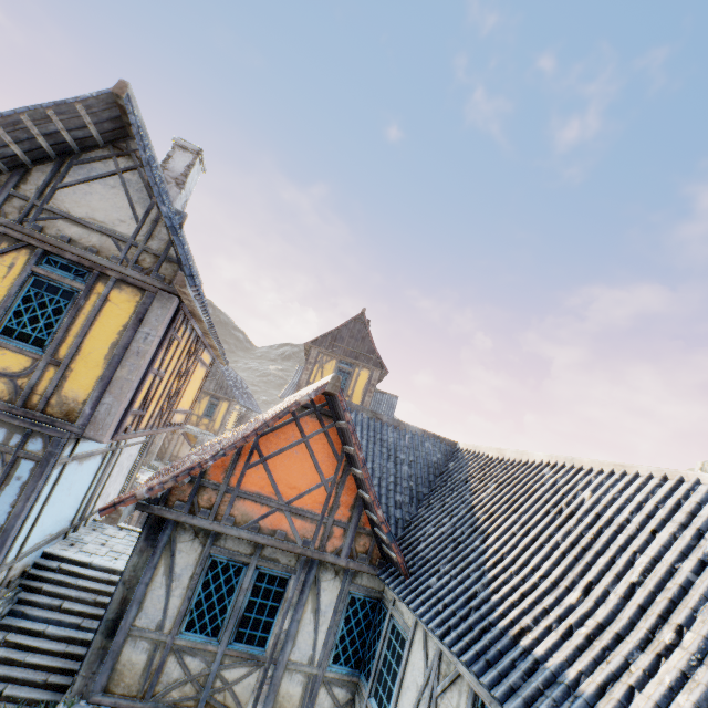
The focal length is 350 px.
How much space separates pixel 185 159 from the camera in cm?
1084

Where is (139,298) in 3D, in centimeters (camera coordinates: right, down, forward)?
(-420, -110, 695)

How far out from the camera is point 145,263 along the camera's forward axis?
7039 millimetres

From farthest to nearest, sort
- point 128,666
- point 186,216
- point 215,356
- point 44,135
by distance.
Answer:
point 215,356
point 186,216
point 44,135
point 128,666

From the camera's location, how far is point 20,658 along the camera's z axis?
5.80 meters

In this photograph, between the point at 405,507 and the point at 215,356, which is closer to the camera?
the point at 405,507

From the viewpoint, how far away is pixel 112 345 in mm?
6676

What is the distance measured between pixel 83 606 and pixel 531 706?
775 centimetres

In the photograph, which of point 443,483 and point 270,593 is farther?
point 443,483

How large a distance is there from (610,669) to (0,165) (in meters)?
11.2

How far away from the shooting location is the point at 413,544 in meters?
6.83

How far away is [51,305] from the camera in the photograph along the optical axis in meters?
6.51

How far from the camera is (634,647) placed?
333cm

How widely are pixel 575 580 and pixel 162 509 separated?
5979 millimetres

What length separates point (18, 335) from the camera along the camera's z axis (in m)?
6.30

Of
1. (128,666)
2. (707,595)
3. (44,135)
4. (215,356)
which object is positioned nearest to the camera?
(707,595)

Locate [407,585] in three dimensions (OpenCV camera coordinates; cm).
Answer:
(87, 377, 576)

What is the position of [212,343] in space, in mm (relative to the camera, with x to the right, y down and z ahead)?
(-4314, -321, 10828)

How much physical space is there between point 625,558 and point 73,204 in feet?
34.4

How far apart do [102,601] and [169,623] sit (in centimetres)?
201

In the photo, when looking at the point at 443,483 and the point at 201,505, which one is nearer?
the point at 201,505

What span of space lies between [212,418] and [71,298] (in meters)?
22.9

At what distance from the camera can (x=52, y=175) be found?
22.3ft
